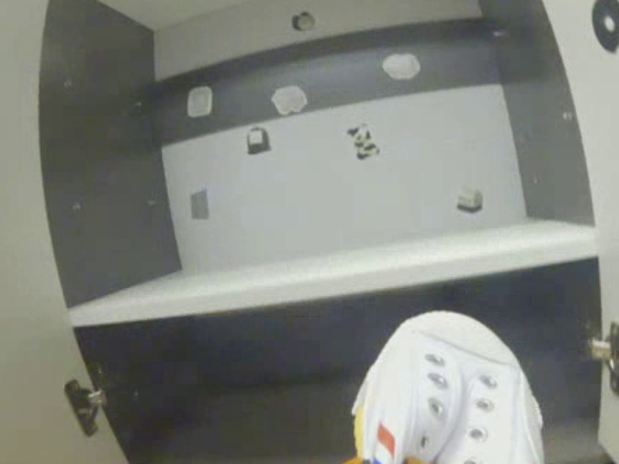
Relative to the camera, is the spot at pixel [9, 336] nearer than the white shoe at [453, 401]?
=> No
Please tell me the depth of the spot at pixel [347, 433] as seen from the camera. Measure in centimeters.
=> 39.3 cm
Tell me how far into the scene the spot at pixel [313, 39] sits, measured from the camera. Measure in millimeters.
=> 599 mm
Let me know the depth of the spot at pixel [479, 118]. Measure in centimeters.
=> 56.6 cm
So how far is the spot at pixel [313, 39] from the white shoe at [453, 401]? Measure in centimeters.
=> 59.3 cm
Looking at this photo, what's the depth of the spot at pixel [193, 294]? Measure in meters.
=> 0.350 m
